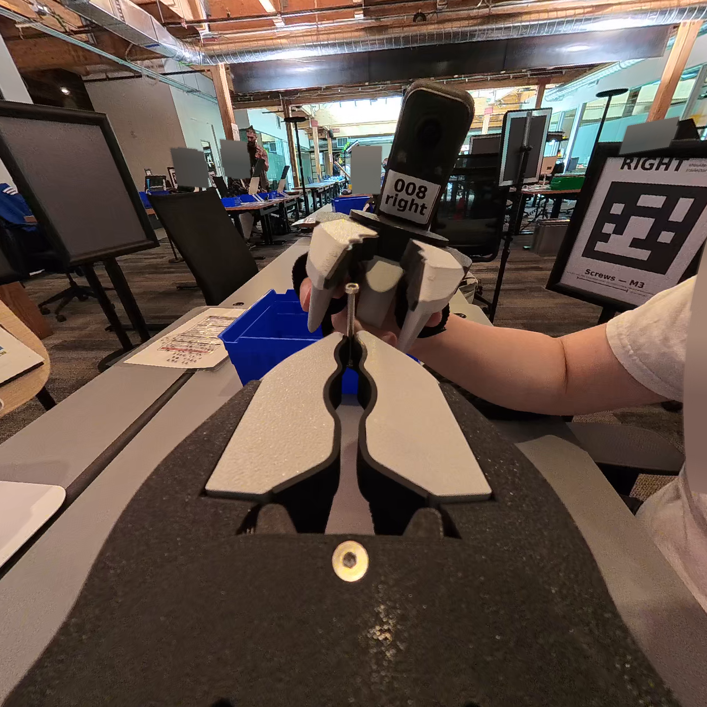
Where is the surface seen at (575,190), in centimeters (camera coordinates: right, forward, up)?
(262.1, 350.4, 192.5)

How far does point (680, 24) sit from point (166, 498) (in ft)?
26.07

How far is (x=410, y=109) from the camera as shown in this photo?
7.28 inches

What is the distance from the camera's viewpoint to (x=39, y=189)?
632mm

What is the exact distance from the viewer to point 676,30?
14.365ft

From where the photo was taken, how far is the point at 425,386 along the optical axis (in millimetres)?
94

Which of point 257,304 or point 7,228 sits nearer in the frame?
point 257,304

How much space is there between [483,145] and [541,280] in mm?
1394

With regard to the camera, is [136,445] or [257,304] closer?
[136,445]

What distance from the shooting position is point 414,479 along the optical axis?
0.219 feet

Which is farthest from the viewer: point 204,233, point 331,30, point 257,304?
point 331,30

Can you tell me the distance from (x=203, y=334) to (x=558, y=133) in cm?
587.2

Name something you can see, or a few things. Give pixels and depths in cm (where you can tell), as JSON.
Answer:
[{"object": "thin screw", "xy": [351, 310], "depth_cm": 12.6}, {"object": "bin", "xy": [267, 336]}, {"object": "grey table", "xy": [95, 413], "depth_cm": 45.0}]

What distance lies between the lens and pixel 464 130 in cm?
18.6

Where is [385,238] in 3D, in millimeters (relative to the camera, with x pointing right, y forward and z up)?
(21, 198, 77)

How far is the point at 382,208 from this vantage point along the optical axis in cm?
23.0

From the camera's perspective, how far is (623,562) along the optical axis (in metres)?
0.25

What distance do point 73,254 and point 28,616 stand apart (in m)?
0.75
